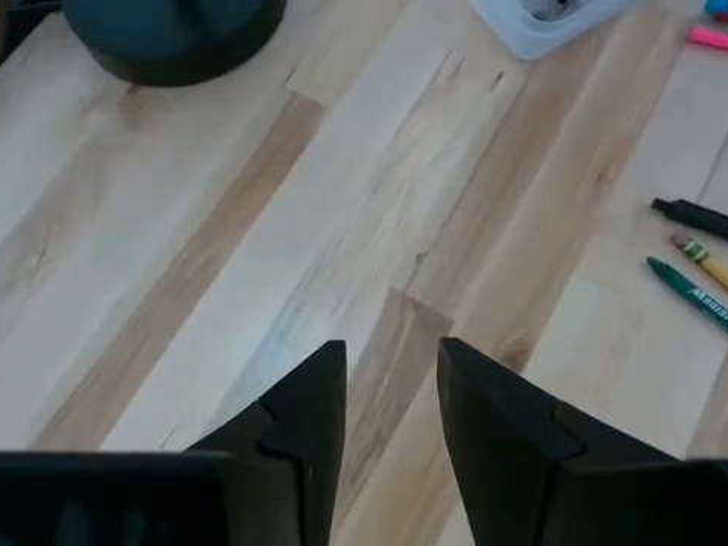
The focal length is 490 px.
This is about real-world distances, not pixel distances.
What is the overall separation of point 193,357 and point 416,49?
0.792 ft

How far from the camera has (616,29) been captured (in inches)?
12.90

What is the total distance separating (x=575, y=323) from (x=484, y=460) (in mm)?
211

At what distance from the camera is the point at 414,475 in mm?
248

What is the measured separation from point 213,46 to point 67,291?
0.573 ft

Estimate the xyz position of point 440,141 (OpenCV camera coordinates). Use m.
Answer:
(0.047, -0.081, 0.306)

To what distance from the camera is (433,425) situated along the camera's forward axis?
0.838ft

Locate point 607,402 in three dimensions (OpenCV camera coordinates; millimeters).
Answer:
(126, 67, 256)

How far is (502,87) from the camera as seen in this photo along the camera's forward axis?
31.6 centimetres

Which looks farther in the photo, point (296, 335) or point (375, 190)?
point (375, 190)

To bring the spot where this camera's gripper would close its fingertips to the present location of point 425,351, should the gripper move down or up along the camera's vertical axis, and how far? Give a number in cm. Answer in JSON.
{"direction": "down", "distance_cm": 2.2}

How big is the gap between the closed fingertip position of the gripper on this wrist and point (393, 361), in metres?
0.16

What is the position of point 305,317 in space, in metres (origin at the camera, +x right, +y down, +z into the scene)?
(-0.033, 0.025, 0.274)

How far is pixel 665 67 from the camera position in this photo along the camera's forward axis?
318mm

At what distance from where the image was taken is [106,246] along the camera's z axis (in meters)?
0.29

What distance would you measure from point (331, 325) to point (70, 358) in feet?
0.49

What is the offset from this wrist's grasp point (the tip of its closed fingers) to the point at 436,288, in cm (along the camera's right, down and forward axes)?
(3.3, -1.1, 16.8)

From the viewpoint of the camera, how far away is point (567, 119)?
308 mm

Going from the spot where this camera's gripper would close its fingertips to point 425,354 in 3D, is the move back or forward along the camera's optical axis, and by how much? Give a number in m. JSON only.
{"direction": "forward", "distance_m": 0.157}

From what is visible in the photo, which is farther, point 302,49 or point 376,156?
point 302,49

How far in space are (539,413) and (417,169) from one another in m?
0.24

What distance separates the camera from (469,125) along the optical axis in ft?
1.01

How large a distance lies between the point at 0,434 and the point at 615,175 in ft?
1.24

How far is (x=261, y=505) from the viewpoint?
4.5cm

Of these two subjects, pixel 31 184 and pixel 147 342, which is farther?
pixel 31 184
